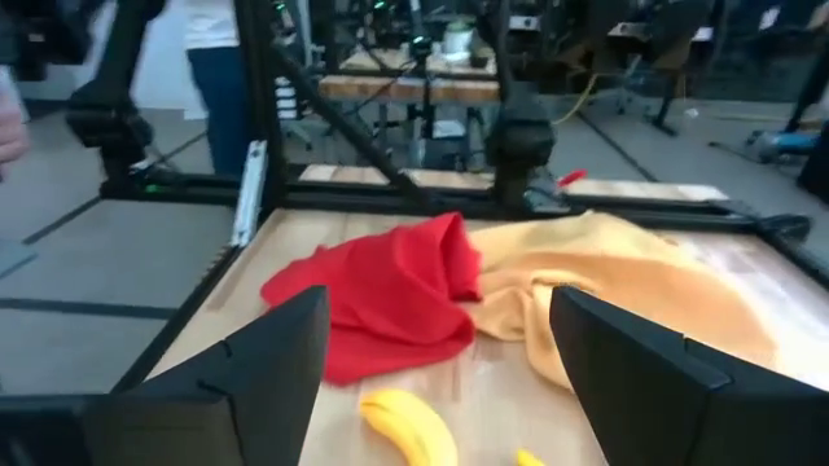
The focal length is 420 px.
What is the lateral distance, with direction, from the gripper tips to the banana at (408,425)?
13 millimeters left

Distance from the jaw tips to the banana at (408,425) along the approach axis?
142 millimeters

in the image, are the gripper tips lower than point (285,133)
yes

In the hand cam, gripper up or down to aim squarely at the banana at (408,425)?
down

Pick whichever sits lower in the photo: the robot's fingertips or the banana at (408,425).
the banana at (408,425)

